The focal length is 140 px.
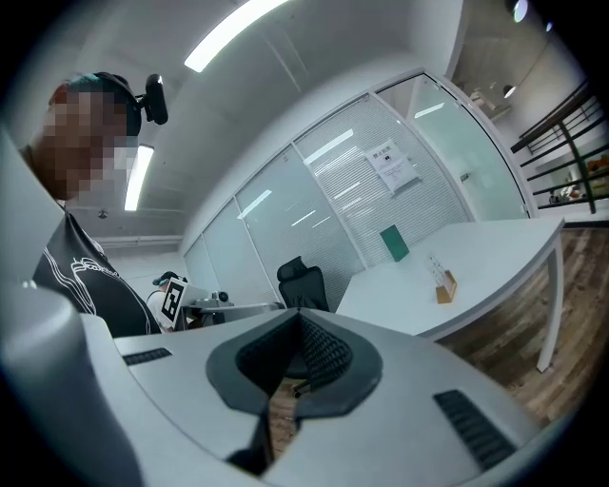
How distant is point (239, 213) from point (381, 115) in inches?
84.90

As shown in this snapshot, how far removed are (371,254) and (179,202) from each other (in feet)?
12.902

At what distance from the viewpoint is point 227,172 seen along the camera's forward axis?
2.058m

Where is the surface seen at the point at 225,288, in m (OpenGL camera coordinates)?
(-1.316, -0.824, -2.198)

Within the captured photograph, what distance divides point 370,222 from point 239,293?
205.6 centimetres

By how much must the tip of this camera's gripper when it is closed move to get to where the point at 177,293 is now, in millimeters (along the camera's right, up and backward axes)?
(-172, -24, -54)

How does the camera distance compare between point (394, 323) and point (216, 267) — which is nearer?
point (394, 323)

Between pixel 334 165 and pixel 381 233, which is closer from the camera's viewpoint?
pixel 381 233

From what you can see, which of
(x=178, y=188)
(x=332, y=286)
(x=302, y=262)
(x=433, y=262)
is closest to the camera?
(x=433, y=262)

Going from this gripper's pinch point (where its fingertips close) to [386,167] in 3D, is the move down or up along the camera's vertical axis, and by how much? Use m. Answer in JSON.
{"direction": "up", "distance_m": 0.737}

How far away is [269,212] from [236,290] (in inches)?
52.76

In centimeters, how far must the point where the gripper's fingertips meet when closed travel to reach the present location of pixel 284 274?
134.6

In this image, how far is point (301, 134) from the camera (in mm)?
1491

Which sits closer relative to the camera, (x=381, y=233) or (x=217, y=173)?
(x=381, y=233)

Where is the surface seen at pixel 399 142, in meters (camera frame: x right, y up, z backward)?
(0.948, 0.964, -1.094)

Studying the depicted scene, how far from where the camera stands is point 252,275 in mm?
1907

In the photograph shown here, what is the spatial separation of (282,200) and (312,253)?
0.721m

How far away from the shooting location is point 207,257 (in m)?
2.373

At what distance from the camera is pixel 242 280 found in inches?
78.88

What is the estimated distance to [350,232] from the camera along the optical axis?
1355 mm

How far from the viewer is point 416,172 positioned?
1.058m

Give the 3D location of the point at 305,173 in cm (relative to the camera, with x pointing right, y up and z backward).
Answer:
(3.5, 74.4, -151.9)

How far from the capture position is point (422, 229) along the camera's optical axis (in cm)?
107.8

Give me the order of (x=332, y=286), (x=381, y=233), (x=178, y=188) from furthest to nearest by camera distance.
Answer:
1. (x=178, y=188)
2. (x=332, y=286)
3. (x=381, y=233)

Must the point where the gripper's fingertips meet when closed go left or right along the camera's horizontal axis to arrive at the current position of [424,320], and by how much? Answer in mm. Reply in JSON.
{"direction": "right", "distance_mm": 370}

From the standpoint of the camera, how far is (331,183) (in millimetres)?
1407

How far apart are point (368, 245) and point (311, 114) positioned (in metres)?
1.714
